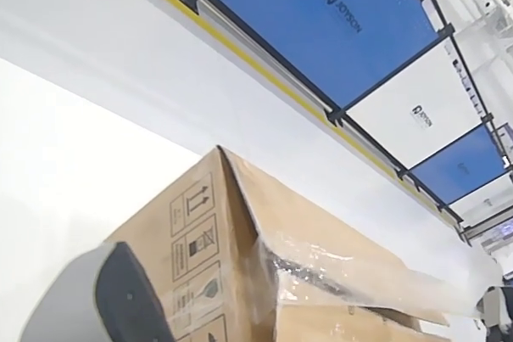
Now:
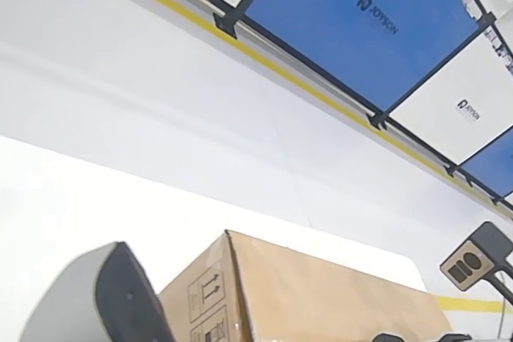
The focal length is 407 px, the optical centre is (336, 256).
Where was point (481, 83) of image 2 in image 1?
[435, 92]
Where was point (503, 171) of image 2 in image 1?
[449, 179]
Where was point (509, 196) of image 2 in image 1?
[453, 204]
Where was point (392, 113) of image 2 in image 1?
[349, 111]
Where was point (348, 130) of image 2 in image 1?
[305, 122]
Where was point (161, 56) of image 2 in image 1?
[118, 19]
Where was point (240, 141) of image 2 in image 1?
[196, 118]
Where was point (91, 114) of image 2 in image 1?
[37, 67]
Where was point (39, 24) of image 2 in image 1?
out of view
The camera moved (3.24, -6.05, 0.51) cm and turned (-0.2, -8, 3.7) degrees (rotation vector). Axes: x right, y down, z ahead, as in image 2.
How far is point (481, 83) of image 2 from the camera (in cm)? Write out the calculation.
In image 1: (435, 92)
Lens distortion: small
With the camera's turn undone = (435, 92) rotated by (0.2, 8, -3.7) degrees = (486, 75)
Disparity in y = 75 - 83 = -8 px, too small to triangulate
Estimated depth ~ 345.1 cm
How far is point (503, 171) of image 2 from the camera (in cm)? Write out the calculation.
In image 1: (449, 179)
Lens distortion: small
With the camera's turn undone = (449, 179) rotated by (0.2, 8, -3.7) degrees = (508, 164)
Disparity in y = 164 - 171 = -7 px, too small to triangulate
Estimated depth ~ 495.3 cm
